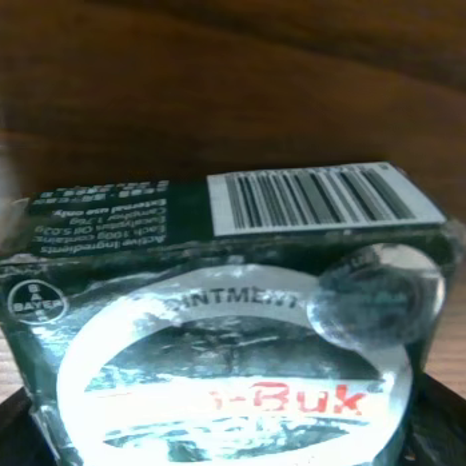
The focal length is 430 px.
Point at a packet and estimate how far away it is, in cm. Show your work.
Pixel: (216, 306)
Opposite edges: (3, 330), (435, 319)
Size in pixels = sqrt((435 - 3)^2 + (330 - 319)^2) = 432 px
True size: about 6.1 cm
Distance = focal length * true size / size in pixels = 430 * 6.1 / 432 = 6.1 cm
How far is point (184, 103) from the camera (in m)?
0.067
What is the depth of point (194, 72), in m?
0.065
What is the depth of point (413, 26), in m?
0.063
